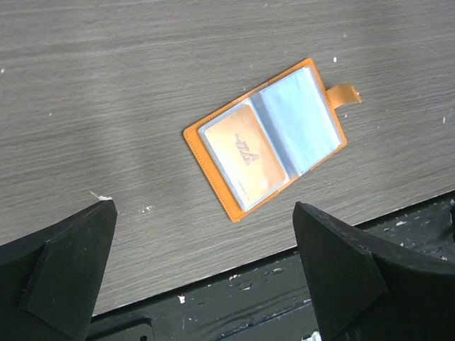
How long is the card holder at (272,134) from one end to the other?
~17cm.
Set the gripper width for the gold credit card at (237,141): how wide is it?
~6cm.
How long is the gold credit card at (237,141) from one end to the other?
~9cm.
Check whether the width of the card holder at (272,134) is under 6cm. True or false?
False.
